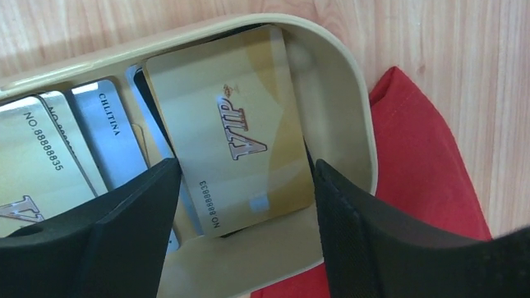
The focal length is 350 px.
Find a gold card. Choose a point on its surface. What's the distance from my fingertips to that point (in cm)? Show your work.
Where the fingertips would meet: at (243, 167), depth ≈ 14.9 cm
Gold card: at (220, 81), depth ≈ 13.5 cm
Forward = object depth - fingertip depth = 13.5 - 14.9 = -1.4 cm
Right of the fingertips ≈ -0.8 cm
Down from the fingertips ≈ -3.4 cm
Distance = √(forward² + right² + down²) = √((-1.4)² + (-0.8)² + (-3.4)²) = 3.8 cm
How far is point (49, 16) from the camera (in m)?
0.132
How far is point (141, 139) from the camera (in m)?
0.144
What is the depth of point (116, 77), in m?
0.133
